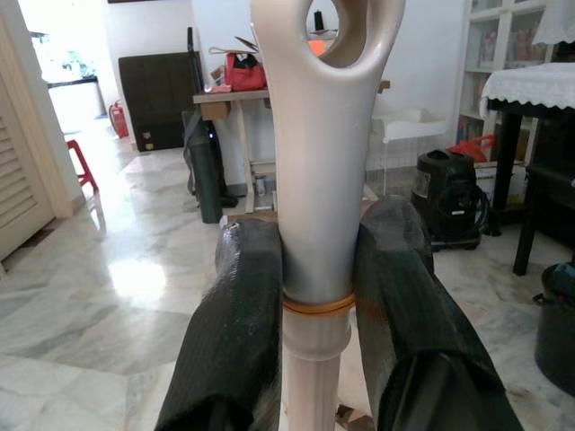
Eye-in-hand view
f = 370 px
The distance from the camera to the spot at pixel (x=76, y=330) minus the distance to the spot at pixel (x=327, y=401) comes out to 1.194 metres.
Looking through the camera, the spot at pixel (x=322, y=174) is about 0.078 metres away.
Of the spot at pixel (x=301, y=286) and the spot at pixel (x=142, y=388), the one farther from the camera is the spot at pixel (x=142, y=388).
From the lens, the spot at pixel (x=341, y=210) is about 0.082 metres away.
The estimated depth of the spot at pixel (x=95, y=397) from the camera is 1.056 metres.
